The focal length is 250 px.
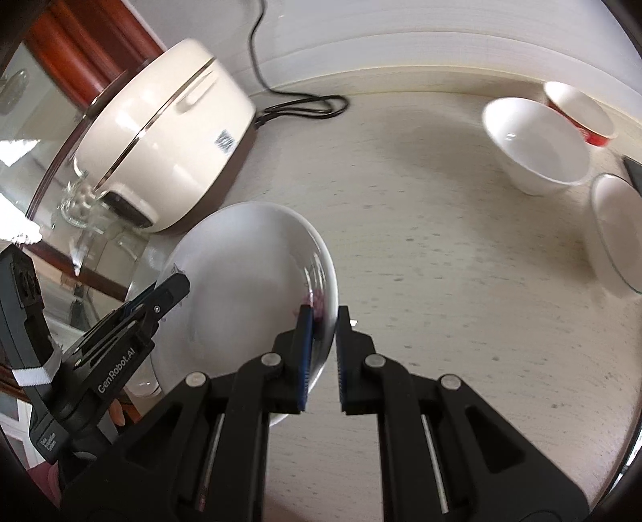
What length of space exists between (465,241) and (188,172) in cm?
31.3

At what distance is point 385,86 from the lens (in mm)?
318

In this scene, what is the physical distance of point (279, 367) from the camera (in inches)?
2.85

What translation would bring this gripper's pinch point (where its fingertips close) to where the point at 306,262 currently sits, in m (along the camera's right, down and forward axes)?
(-0.012, -0.033, 0.013)

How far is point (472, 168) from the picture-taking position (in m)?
0.215

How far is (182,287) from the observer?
153 millimetres

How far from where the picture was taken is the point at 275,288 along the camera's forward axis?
0.157 m

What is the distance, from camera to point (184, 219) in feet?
0.971

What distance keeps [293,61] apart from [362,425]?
1.650ft

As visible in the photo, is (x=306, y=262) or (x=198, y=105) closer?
(x=306, y=262)

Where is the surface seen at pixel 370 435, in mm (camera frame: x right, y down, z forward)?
(34, 134, 148)

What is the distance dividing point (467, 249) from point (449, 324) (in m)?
0.066

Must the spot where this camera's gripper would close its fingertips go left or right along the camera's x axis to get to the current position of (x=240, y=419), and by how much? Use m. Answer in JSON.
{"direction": "left", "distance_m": 0.023}

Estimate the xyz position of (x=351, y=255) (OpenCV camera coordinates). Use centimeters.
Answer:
(2.4, -0.1, 22.3)

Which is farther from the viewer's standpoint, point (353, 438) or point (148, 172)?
point (148, 172)

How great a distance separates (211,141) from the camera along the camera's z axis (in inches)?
10.75

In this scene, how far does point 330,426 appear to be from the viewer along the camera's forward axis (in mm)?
161

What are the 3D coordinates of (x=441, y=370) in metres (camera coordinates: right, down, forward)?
(0.086, 0.083, 0.153)

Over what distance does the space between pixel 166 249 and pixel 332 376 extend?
0.333m

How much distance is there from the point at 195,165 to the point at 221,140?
2.00 inches

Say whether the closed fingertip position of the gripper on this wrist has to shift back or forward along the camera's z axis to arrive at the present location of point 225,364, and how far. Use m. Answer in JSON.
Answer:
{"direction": "forward", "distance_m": 0.024}

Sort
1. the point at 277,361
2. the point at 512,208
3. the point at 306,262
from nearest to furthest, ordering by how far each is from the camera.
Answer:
the point at 277,361
the point at 306,262
the point at 512,208

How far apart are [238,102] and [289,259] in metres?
0.296

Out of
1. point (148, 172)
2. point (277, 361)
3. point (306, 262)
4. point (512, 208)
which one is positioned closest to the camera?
point (277, 361)

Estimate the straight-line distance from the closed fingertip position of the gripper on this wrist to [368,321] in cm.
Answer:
7.2

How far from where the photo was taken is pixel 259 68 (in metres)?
0.352

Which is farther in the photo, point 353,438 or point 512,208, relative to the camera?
point 512,208
